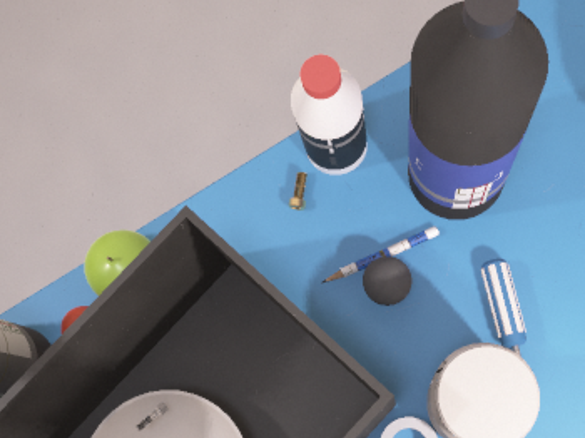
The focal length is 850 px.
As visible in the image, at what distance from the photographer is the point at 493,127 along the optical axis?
1.773ft

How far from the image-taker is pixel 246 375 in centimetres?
74.7

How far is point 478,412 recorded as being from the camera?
0.598 metres

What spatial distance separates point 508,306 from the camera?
0.713 meters

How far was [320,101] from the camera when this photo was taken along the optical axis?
0.657m

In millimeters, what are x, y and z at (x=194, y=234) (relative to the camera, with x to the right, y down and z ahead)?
(-74, 12, 652)

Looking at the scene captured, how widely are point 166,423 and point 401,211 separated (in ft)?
0.921

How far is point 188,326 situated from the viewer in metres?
0.765

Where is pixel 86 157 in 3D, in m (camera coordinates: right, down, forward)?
(-0.424, -0.124, 1.803)

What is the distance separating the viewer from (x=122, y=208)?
1.765 meters

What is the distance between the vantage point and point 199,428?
73.2 cm

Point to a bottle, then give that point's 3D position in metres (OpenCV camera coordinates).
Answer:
(330,116), at (0.029, -0.079, 0.668)

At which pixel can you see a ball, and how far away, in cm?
(386, 281), 71.3 cm
